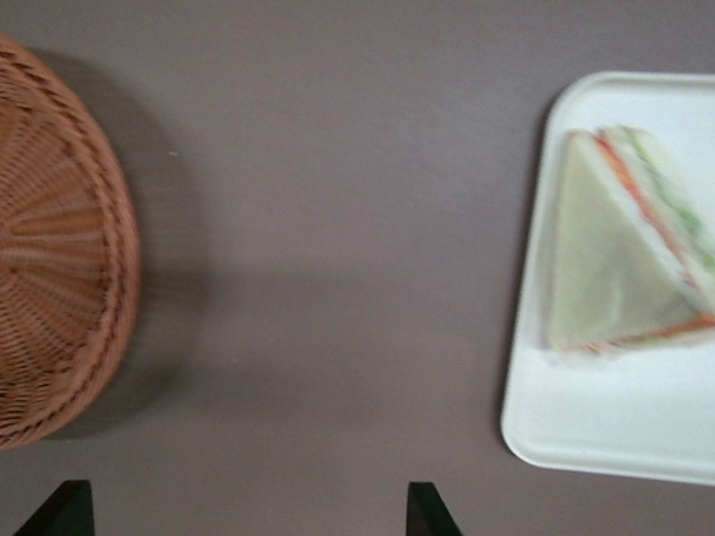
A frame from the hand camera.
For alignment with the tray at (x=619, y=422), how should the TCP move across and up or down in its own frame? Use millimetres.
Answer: The alignment correction needed for the tray at (x=619, y=422) in gripper coordinates is 248 mm to the right and 59 mm down.
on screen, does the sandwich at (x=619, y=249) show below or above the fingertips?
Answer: The sandwich at (x=619, y=249) appears above the fingertips in the picture.
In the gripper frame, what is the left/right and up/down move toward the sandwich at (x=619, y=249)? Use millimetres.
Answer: Move the gripper 194 mm to the right and 67 mm up.
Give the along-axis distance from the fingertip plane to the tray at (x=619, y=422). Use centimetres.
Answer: I'd say 21.0 cm.
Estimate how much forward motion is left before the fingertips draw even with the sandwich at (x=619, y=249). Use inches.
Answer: Looks like 5.7 in.
